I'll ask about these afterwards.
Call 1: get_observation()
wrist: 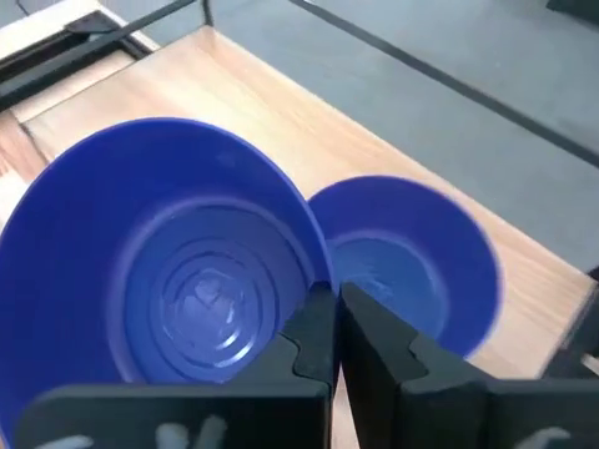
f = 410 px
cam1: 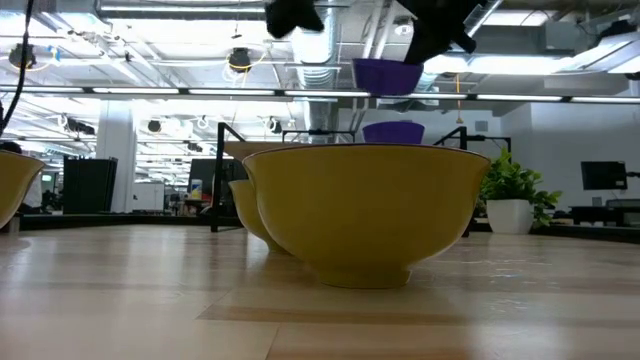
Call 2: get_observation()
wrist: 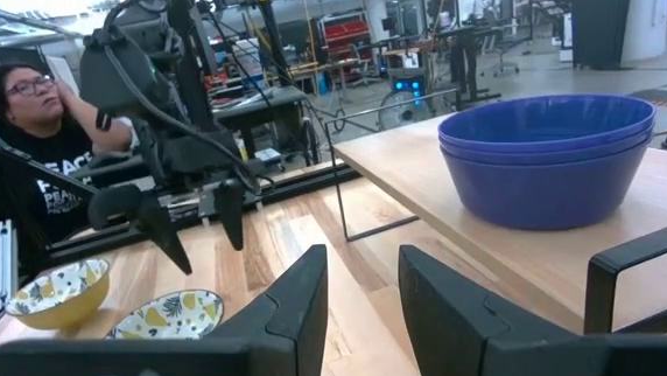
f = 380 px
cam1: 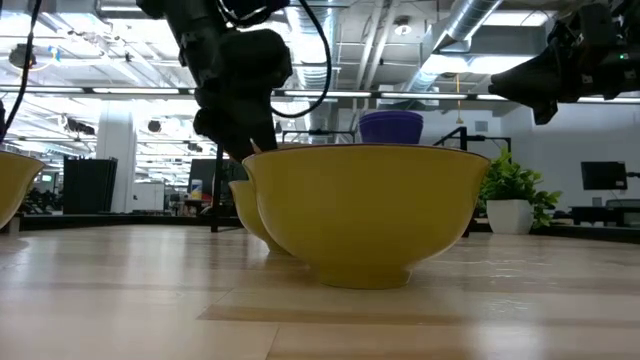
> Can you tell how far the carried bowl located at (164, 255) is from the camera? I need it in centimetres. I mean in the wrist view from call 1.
15.7
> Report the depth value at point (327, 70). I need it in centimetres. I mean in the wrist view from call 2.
416.6
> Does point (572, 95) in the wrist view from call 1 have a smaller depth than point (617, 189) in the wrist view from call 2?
No
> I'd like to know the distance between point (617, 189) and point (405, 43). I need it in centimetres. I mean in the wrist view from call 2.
426.6
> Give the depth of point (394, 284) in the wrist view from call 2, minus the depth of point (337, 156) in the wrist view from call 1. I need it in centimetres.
13.4
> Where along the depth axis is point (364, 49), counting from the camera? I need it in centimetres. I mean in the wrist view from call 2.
414.3
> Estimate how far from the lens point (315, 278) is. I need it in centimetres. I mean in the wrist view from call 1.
13.7
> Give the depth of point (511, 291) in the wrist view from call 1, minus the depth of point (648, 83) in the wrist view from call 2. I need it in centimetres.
-383.4
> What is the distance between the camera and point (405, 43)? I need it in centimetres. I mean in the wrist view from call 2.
412.9
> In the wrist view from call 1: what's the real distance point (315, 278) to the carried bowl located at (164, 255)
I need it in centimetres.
6.2
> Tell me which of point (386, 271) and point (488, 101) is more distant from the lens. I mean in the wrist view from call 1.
point (488, 101)
